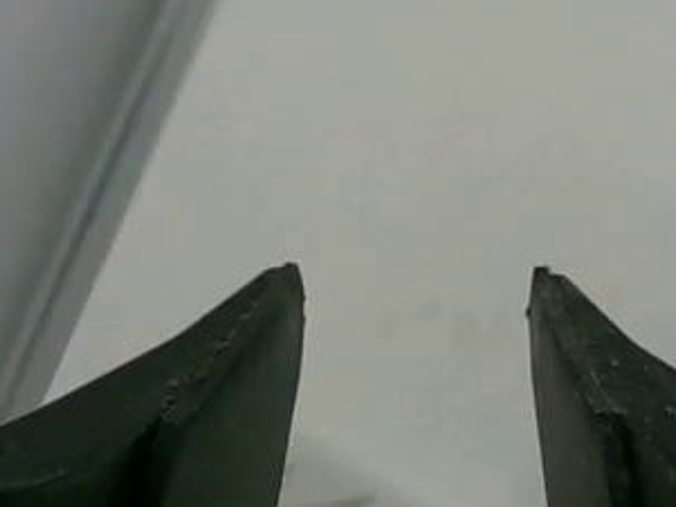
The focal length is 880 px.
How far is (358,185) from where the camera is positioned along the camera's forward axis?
45.1cm

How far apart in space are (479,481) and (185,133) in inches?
9.90

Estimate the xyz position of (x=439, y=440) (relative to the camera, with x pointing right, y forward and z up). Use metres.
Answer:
(0.048, 0.413, -0.086)

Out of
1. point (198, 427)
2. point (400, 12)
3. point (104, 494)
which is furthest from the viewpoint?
point (400, 12)

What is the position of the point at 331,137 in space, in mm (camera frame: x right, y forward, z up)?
(-3, 463, 61)

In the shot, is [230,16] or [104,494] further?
[230,16]

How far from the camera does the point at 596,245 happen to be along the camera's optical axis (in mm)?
389

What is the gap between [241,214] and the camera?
18.98 inches

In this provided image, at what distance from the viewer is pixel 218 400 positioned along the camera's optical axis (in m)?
0.10

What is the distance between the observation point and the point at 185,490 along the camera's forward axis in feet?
0.30

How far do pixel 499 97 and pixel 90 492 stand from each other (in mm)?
376

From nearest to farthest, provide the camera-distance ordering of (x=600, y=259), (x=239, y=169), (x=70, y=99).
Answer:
1. (x=600, y=259)
2. (x=239, y=169)
3. (x=70, y=99)

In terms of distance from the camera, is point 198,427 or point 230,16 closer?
point 198,427

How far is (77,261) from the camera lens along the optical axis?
0.55 m

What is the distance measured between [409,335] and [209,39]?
21.3 centimetres

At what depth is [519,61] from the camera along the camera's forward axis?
0.42m

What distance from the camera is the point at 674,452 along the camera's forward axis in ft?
0.23

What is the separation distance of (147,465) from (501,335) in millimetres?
336

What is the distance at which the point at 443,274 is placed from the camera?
1.387 ft

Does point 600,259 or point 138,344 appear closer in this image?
point 600,259

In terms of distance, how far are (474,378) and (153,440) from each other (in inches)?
13.22

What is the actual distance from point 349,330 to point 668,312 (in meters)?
0.15

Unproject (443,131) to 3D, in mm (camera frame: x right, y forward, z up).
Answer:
(53, 433, 61)
